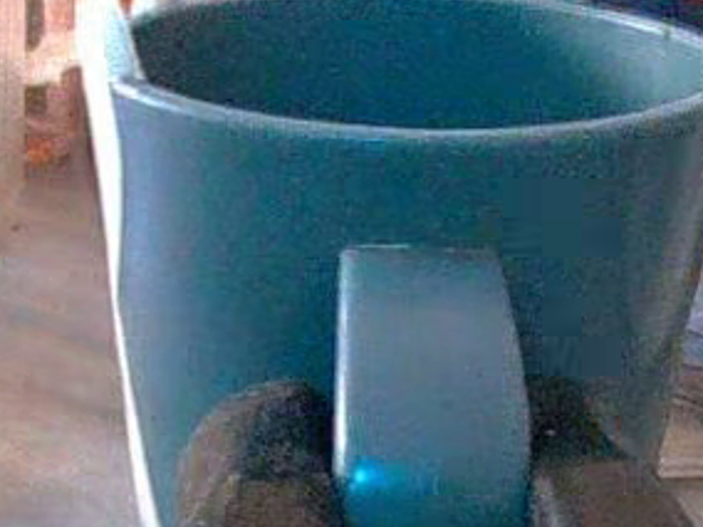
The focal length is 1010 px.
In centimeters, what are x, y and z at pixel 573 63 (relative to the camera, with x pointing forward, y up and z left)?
(16.6, 3.2, -3.6)

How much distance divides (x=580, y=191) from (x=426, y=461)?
37mm

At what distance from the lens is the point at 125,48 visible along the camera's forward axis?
4.85 inches

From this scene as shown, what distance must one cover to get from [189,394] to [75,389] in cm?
18.0

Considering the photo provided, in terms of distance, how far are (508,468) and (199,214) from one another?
46 mm

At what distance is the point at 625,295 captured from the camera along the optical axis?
4.26 inches

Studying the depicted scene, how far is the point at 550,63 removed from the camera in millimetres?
169

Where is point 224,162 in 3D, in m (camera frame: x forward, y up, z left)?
(0.098, 0.010, 0.012)

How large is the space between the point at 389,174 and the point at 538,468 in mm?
31

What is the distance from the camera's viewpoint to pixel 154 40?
151 millimetres

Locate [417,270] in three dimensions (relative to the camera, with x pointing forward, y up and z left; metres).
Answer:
(0.090, -0.001, -0.006)

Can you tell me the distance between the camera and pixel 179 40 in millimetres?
156

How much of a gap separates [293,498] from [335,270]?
31mm

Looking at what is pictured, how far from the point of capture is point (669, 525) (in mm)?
67

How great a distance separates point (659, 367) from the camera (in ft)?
0.406

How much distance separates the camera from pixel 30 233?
0.390m

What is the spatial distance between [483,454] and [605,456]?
10 millimetres

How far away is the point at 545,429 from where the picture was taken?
8.0 centimetres
